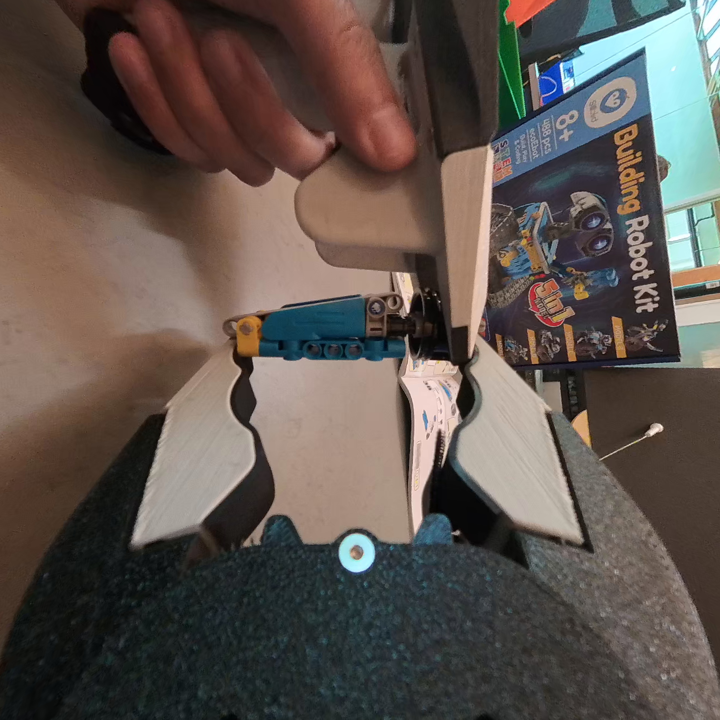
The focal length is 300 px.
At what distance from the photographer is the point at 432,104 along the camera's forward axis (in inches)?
3.11

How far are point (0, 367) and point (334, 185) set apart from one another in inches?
4.91

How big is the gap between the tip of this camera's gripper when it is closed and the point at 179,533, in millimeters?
111

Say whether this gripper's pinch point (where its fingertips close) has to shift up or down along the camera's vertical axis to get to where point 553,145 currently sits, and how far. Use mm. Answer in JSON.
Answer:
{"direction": "up", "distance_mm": 247}

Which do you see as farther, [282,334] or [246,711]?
[282,334]

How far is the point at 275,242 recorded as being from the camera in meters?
0.195

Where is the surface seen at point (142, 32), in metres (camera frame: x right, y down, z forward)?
(-0.066, -0.100, 0.092)

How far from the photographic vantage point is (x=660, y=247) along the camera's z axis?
318 mm

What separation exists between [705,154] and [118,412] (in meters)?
4.951

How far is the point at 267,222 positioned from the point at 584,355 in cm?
39.1

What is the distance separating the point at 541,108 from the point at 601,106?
64mm

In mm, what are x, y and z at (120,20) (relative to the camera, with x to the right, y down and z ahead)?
(-78, -111, 99)

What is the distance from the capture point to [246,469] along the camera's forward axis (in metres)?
0.069

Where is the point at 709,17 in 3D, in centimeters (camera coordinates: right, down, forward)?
(340.5, -333.6, 294.1)

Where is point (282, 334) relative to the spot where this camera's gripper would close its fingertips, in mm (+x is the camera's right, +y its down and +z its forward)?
(-28, 6, -41)

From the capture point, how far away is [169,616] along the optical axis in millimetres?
44

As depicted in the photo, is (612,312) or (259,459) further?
(612,312)

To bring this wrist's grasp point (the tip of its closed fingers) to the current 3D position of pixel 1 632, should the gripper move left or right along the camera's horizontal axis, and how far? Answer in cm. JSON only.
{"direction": "left", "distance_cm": 11.1}

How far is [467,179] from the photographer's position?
8.3 cm

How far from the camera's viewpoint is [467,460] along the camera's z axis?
7.2cm

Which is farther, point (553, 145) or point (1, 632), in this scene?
point (553, 145)

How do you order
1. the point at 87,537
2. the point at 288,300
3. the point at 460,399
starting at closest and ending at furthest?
the point at 87,537 → the point at 460,399 → the point at 288,300

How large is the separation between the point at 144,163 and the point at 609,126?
1.488ft

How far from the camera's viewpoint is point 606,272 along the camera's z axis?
350mm

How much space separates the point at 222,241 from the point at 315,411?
0.117m

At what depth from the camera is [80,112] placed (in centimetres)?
12.3

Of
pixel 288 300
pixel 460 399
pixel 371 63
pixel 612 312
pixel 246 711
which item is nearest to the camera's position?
pixel 246 711
